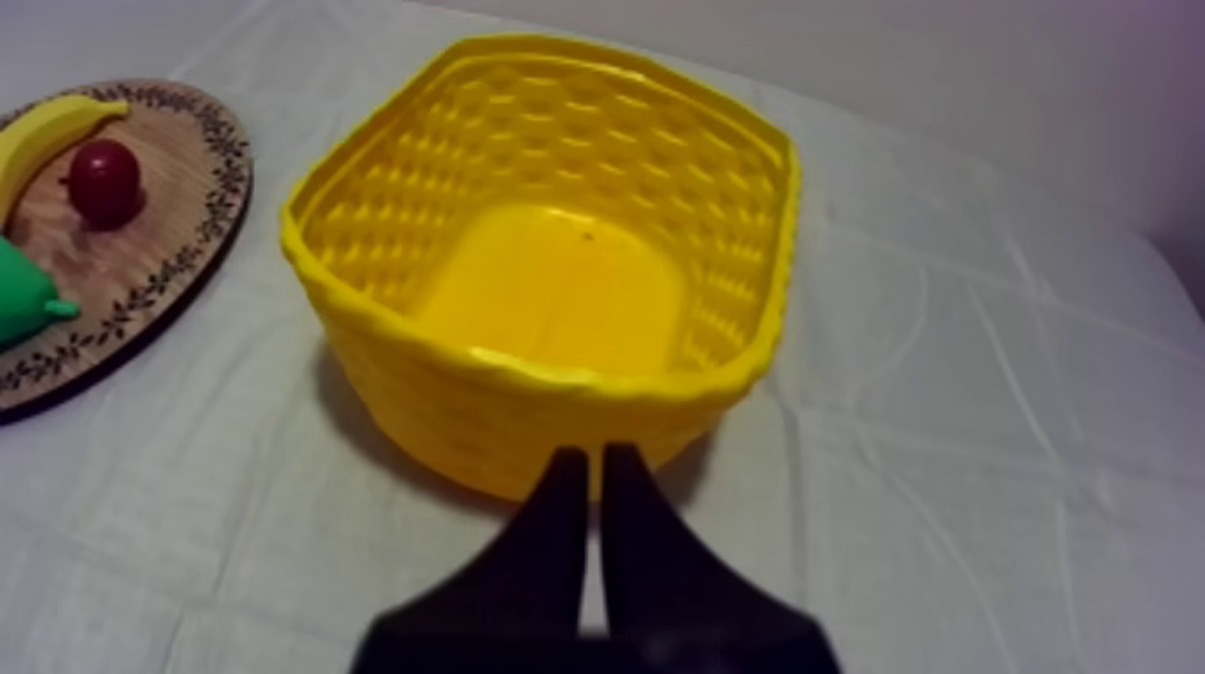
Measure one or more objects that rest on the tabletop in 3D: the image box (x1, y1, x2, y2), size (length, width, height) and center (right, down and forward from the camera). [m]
- yellow plastic basket: [282, 36, 798, 498]; [0.223, 0.181, 0.108]; [-0.022, -0.036, 0.313] m

